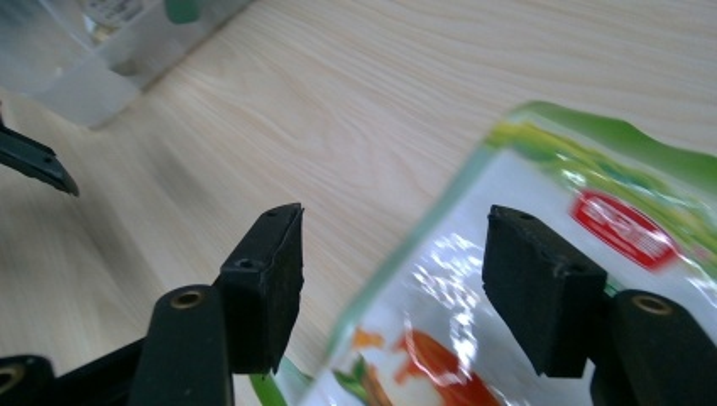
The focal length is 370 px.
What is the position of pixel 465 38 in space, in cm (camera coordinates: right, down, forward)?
(7.3, -11.1, 24.4)

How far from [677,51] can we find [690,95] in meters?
0.03

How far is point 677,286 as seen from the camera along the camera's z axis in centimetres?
13.3

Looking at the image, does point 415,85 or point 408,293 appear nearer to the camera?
point 408,293

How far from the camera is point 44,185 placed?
1.009ft

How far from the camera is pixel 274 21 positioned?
1.049ft

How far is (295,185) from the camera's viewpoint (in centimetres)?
23.0

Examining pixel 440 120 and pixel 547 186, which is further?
pixel 440 120

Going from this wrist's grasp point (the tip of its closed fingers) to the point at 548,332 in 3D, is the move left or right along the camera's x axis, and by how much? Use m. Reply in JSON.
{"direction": "right", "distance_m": 0.029}

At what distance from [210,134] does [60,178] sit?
0.375ft

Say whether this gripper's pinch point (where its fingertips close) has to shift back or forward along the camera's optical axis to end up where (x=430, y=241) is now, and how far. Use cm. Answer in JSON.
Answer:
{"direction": "forward", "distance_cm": 4.1}

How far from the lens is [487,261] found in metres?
0.10

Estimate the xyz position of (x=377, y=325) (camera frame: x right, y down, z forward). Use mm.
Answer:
(8, 44, 134)

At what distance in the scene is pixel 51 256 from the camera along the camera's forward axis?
10.42 inches

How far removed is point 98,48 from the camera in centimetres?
27.8

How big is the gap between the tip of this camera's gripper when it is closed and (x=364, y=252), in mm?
85

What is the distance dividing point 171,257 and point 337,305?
0.12 meters

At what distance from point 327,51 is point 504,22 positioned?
0.415 ft

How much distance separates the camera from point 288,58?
29.0 cm

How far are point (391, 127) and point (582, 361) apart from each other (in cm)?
17.7

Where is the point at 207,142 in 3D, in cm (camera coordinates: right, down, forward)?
(-11.2, -4.6, 27.2)

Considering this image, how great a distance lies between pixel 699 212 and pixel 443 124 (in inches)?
4.81

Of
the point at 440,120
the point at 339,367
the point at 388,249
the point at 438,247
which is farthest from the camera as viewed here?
the point at 440,120

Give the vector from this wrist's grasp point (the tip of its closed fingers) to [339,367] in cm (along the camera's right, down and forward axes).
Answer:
(-1.5, 4.9, 1.5)

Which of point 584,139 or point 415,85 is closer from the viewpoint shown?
point 584,139

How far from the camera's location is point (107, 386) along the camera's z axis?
0.06 meters

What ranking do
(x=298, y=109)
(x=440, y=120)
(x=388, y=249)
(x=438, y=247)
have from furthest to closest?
(x=298, y=109) → (x=440, y=120) → (x=388, y=249) → (x=438, y=247)
